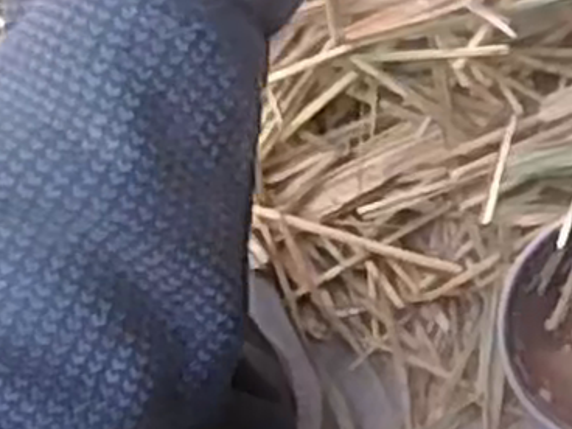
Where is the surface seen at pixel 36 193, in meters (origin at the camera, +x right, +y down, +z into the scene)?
(-0.064, -0.005, 0.305)

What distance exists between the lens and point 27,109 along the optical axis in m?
0.313

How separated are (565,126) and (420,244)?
144 millimetres

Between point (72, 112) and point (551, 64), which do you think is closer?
point (72, 112)

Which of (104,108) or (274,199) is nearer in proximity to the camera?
(104,108)

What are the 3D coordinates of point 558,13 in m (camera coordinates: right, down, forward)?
(0.167, -0.123, 0.700)

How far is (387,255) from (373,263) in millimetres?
12

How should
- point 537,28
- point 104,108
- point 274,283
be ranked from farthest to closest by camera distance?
point 274,283 > point 537,28 > point 104,108

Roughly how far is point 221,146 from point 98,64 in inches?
1.66

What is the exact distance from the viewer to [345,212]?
818 mm

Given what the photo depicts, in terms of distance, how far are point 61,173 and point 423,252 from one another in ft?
1.794

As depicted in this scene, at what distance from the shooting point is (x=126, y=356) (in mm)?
319

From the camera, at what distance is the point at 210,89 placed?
1.045 ft

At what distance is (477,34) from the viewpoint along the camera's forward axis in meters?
0.677

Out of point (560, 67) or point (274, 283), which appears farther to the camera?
point (274, 283)

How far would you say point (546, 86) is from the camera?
0.750m

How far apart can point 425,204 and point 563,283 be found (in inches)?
4.36

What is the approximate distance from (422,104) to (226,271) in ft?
1.445

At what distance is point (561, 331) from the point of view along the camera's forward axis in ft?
2.593

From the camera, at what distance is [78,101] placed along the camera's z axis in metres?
0.309

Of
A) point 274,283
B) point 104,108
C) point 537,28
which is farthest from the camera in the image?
point 274,283

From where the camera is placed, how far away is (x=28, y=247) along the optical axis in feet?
1.015

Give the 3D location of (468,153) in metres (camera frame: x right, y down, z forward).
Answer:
(0.121, -0.041, 0.760)
